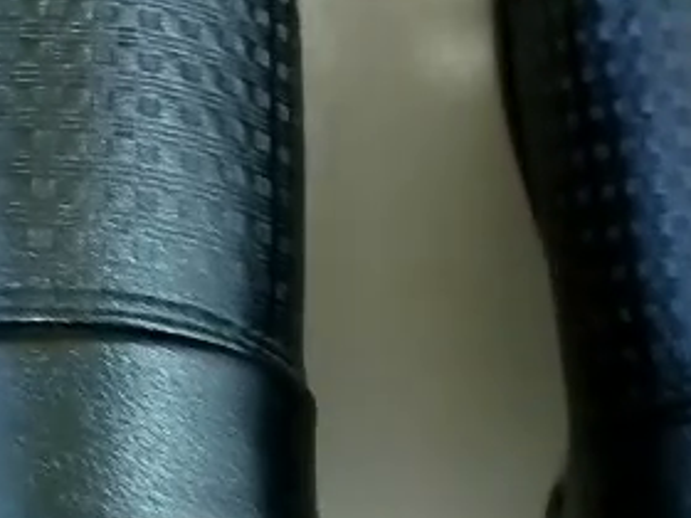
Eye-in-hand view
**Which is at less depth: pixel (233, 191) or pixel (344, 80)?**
pixel (233, 191)

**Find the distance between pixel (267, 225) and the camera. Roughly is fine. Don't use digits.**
twelve centimetres

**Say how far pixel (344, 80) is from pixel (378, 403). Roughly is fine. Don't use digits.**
seven centimetres

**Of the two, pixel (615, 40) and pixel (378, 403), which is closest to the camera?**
pixel (615, 40)

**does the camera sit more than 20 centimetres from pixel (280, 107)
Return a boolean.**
false

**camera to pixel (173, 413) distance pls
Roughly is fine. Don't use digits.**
ten centimetres

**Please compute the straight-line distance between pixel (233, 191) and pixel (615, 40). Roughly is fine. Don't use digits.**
six centimetres

